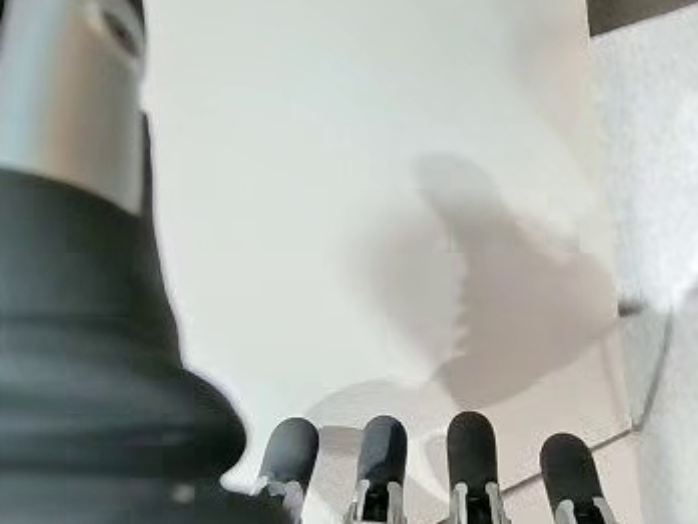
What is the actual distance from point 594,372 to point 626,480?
0.103 meters

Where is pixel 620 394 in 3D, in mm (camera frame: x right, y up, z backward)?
(220, -107, -481)

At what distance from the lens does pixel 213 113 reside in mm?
169

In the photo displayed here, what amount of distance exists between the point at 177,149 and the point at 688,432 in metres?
0.525

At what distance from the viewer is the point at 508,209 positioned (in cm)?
33.3

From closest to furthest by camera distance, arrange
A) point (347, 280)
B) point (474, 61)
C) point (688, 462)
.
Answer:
point (347, 280) < point (474, 61) < point (688, 462)

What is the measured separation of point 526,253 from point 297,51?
0.193 metres

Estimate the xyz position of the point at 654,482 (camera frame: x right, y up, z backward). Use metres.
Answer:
(0.273, -0.197, -0.524)

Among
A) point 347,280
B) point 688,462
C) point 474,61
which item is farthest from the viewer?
point 688,462

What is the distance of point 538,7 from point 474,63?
14.8 centimetres

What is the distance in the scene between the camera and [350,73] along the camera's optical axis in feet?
0.740

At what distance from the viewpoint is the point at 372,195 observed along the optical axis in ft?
0.736

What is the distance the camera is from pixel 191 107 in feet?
0.533

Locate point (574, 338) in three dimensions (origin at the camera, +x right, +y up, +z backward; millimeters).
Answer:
(151, -51, -402)

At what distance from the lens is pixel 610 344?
0.476m

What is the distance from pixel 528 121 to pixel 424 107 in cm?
13.6

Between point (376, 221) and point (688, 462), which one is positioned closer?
point (376, 221)

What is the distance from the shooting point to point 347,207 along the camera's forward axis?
0.211m

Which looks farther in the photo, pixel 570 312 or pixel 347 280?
pixel 570 312

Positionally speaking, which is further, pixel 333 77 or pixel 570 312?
pixel 570 312

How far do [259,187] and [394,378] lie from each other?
0.274 ft

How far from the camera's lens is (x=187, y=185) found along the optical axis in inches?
6.17

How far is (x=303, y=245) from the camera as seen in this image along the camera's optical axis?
189 mm
